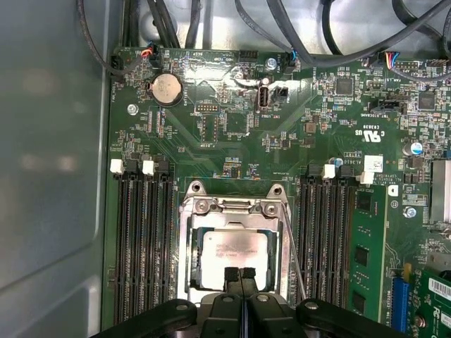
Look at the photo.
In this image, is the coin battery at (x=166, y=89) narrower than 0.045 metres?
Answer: Yes.
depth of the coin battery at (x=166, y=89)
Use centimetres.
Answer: ~18.7 centimetres.
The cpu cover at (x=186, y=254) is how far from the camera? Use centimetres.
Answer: ~19.1 centimetres.
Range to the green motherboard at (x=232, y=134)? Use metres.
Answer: ~0.193 metres.
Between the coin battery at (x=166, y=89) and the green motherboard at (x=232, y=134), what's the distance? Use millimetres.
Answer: ~53 millimetres.
